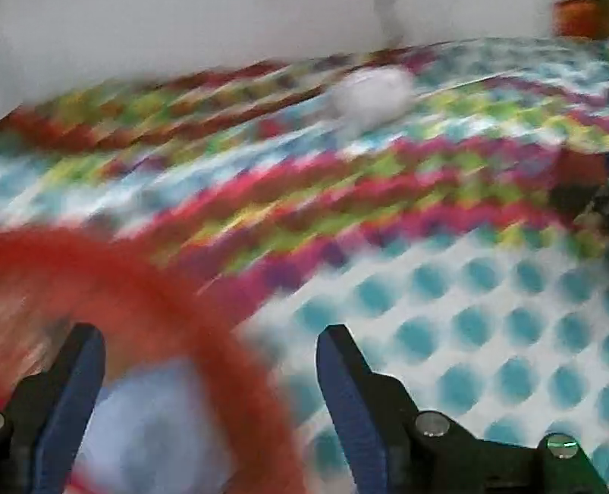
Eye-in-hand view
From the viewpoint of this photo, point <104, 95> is 13.5 inches away.
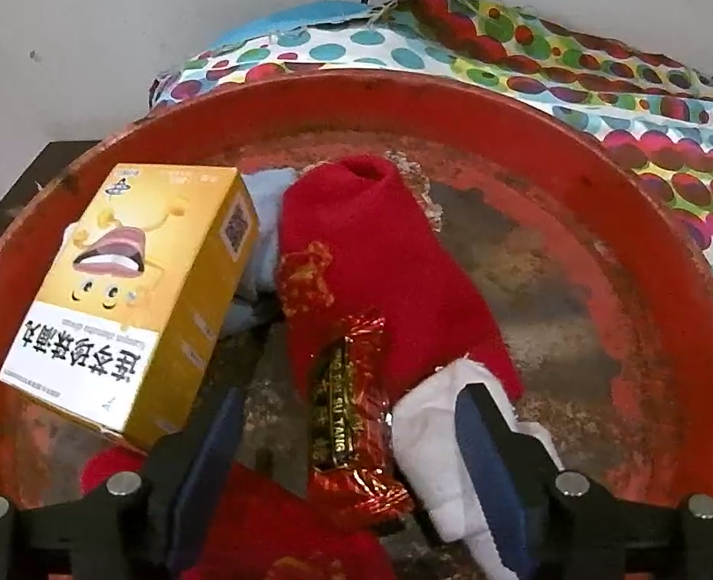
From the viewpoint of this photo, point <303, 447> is 6.4 inches away.
